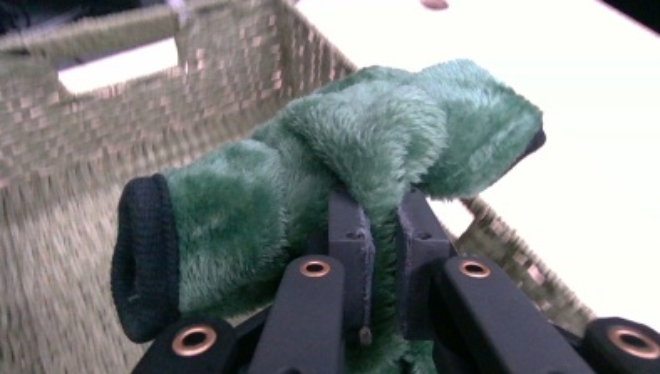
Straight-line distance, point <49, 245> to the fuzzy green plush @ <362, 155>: 28.6 cm.
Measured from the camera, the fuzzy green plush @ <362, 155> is 9.3 cm away.
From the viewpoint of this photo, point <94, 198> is 29.7 cm away.
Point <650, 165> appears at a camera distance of 37.8 cm.
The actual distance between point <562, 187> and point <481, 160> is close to 30.4 cm.
